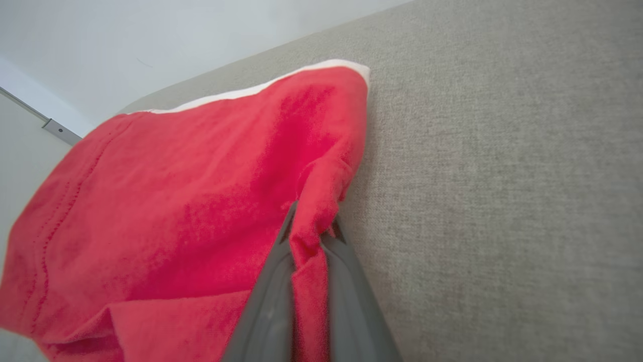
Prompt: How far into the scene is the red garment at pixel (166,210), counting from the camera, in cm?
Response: 10.8 centimeters

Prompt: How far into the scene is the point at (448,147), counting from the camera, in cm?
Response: 11.6 centimeters

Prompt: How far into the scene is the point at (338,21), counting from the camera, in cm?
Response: 40.4 centimeters

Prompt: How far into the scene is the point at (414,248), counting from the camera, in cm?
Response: 9.9 centimeters

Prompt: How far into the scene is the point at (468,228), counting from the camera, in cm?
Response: 9.4 centimeters

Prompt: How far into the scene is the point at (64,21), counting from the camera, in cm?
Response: 55.2 centimeters

